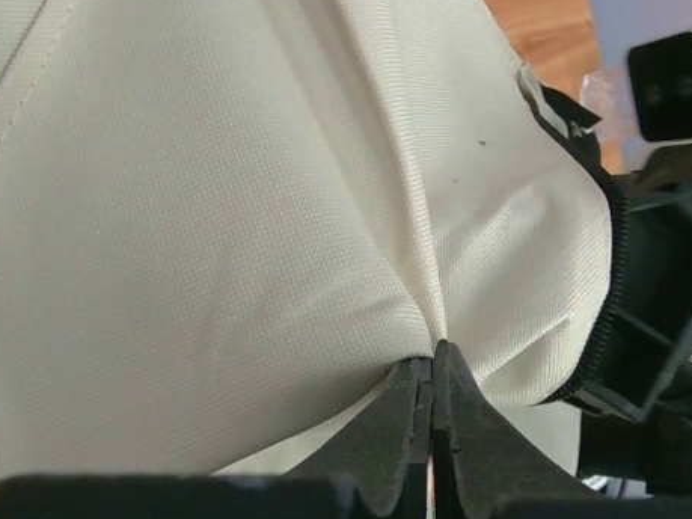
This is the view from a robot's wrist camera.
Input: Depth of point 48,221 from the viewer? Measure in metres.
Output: 0.166 m.
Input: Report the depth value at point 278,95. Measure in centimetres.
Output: 16.3 cm.
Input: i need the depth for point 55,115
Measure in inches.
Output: 6.7 in.
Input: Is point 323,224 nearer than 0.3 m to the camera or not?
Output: Yes.
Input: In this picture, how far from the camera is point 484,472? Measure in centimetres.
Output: 7.5 cm.
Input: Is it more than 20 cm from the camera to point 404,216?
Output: No.
